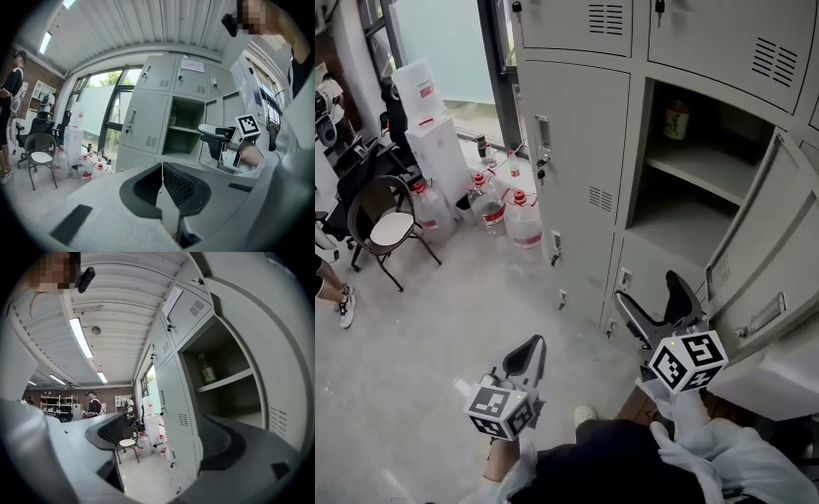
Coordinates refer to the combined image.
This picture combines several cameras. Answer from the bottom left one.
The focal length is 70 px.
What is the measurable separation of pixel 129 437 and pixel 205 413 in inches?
72.52

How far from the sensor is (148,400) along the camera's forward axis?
1.742 meters

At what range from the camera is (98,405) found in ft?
4.497

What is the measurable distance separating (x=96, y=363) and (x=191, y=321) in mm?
3325

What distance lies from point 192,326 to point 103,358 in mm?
2987

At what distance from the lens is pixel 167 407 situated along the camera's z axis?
1.563 ft

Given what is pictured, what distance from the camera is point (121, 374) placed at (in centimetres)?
374.5

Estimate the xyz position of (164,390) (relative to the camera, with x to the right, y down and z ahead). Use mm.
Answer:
(38, 85, 515)

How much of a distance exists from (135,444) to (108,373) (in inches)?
130.97

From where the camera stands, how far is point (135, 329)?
5.315 ft

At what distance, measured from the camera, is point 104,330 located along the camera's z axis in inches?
54.38

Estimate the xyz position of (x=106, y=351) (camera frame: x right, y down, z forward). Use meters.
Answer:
(-1.653, -0.875, 2.025)

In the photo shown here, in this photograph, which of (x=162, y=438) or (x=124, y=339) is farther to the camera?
(x=124, y=339)

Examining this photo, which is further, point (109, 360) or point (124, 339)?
point (109, 360)

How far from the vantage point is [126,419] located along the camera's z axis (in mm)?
1579

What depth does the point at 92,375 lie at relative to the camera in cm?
289.9

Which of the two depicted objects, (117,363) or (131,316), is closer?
(131,316)

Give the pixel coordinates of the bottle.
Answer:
(206,368)
